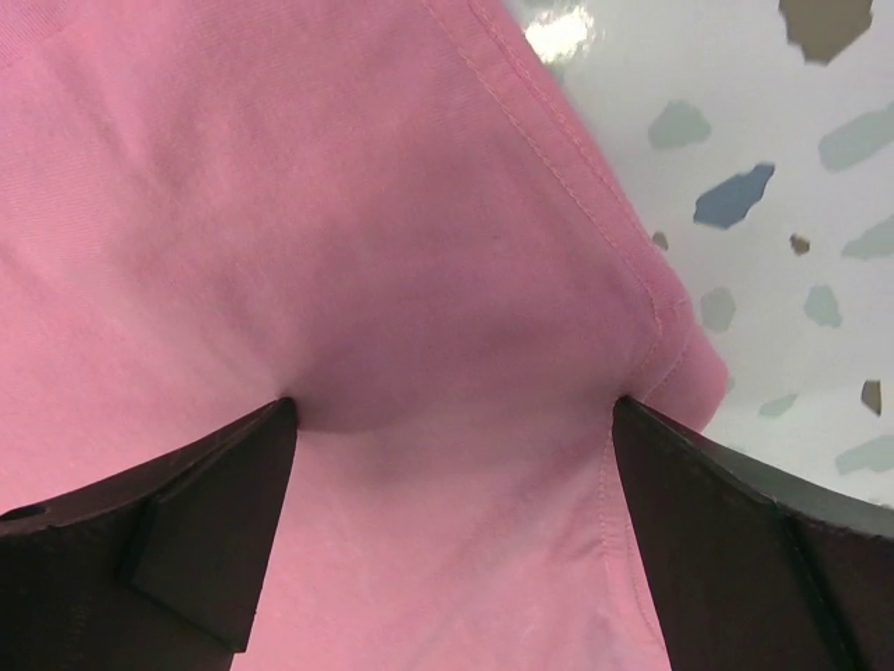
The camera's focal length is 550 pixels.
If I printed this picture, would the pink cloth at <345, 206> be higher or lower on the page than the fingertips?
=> higher
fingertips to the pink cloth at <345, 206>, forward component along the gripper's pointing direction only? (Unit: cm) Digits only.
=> 2.5
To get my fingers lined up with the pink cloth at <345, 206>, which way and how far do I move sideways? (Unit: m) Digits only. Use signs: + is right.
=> -0.025
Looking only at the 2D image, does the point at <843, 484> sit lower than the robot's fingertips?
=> yes
